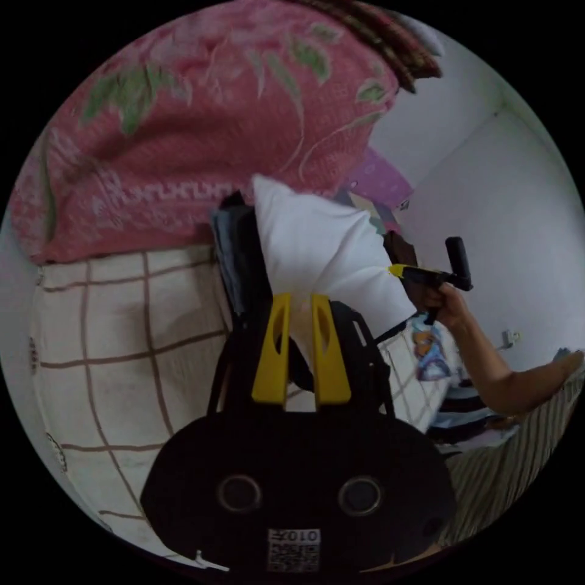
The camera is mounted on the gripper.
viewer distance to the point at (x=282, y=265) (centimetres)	19
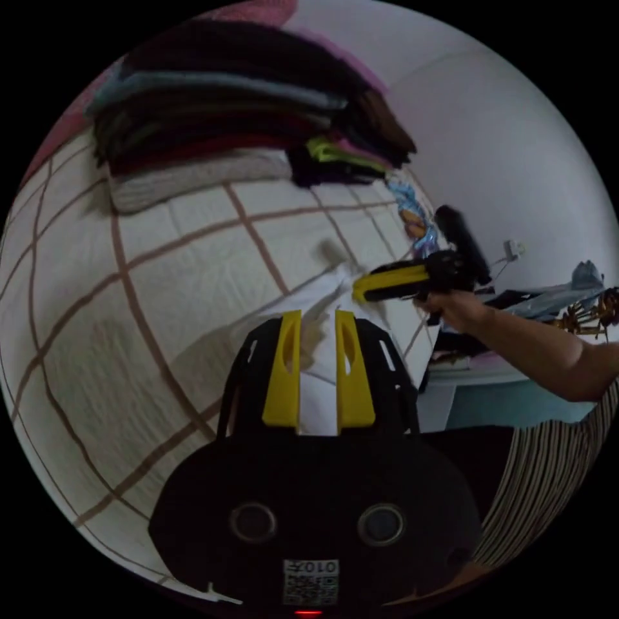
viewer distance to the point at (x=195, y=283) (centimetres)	23
